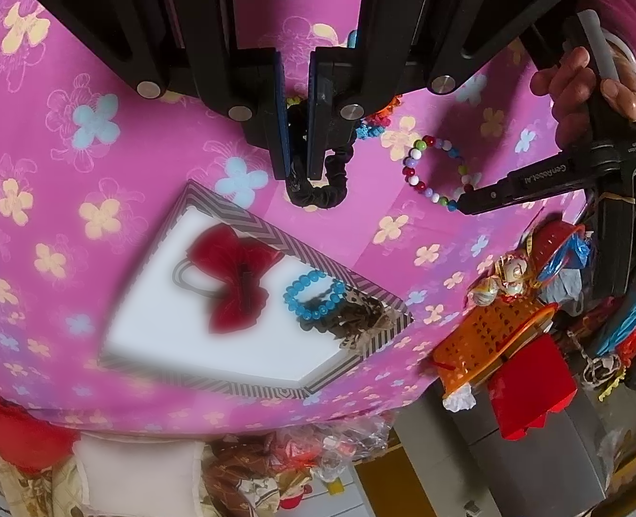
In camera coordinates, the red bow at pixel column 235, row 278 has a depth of 24 centimeters.
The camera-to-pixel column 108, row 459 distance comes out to 51 centimeters.
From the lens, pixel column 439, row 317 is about 48 centimeters away.
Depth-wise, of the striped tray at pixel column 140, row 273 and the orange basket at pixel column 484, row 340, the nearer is the striped tray.
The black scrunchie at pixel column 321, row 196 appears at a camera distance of 14 centimeters.
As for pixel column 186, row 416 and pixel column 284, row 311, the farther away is pixel column 186, row 416.
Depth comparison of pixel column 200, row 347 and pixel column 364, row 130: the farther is pixel column 200, row 347.
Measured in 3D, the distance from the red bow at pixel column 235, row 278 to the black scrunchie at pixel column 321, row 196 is 13 centimeters.
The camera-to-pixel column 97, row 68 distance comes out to 11 centimeters.
